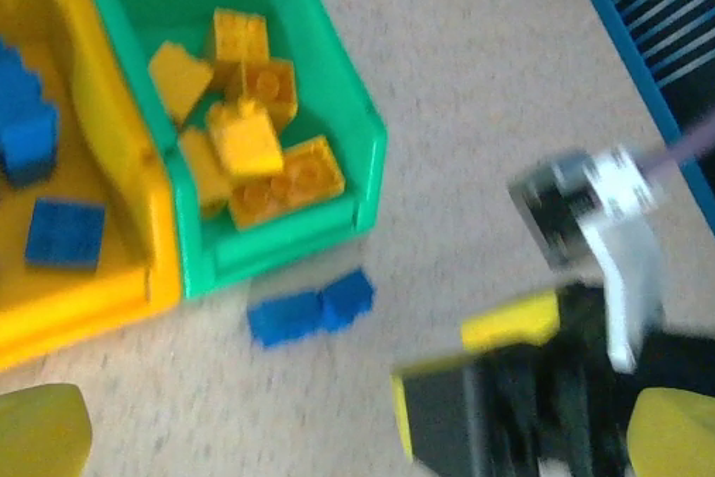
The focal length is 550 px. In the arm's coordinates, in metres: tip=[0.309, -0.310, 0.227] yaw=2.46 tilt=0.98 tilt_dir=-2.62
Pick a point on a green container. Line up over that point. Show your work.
Green container: at (322, 45)
Where the gripper would land: (153, 439)
Gap right in the image ≈ 0.049 m
Gap up in the image ≈ 0.201 m
Image right, in the arm's axes = (cos(yaw), sin(yaw)) = (cos(2.46), sin(2.46)) = (-0.777, 0.630)
Image up, in the arm's axes = (-sin(yaw), cos(yaw)) = (-0.630, -0.777)
Move = gap right × image right + gap up × image up = 0.049 × (-0.777, 0.630) + 0.201 × (-0.630, -0.777) = (-0.165, -0.125) m
Target = tip + move = (0.309, -0.310) + (-0.165, -0.125) = (0.144, -0.435) m
Distance to move = √((-0.165)² + (-0.125)²) = 0.207 m
Already lined up (within 0.02 m)? 0.207 ≥ 0.02, so no
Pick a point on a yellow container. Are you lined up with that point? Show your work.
Yellow container: at (110, 144)
Where the gripper would land: (153, 439)
Gap right in the image ≈ -0.046 m
Gap up in the image ≈ 0.121 m
Image right, in the arm's axes = (cos(yaw), sin(yaw)) = (cos(2.46), sin(2.46)) = (-0.777, 0.630)
Image up, in the arm's axes = (-sin(yaw), cos(yaw)) = (-0.630, -0.777)
Move = gap right × image right + gap up × image up = -0.046 × (-0.777, 0.630) + 0.121 × (-0.630, -0.777) = (-0.040, -0.123) m
Target = tip + move = (0.309, -0.310) + (-0.040, -0.123) = (0.269, -0.433) m
Distance to move = √((-0.040)² + (-0.123)²) = 0.129 m
Lined up (within 0.02 m)? 0.129 ≥ 0.02, so no
